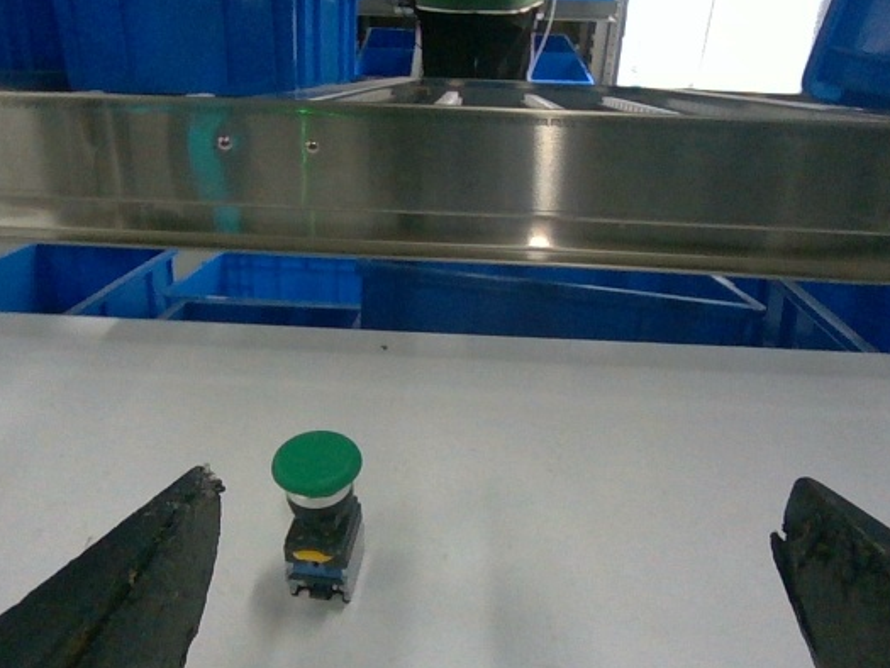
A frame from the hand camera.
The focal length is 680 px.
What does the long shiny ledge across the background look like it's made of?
Polished metal, perhaps stainless steel
Give the lateral move that would center the gripper on the green button at pixel (316, 502).
It comes to 6.2 cm left.
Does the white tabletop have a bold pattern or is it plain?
Plain, with a few small specks
How far ahead of your fingertips is the green button at pixel (316, 502), counting only the way the gripper faces?
Estimated 13.0 cm.
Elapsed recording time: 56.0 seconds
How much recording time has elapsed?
The elapsed recording time is 56.0 seconds.
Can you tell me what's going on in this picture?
A push button with a round green top stands on a white surface between two dark gripper fingers, with a shiny metal ledge and blue bins behind it.
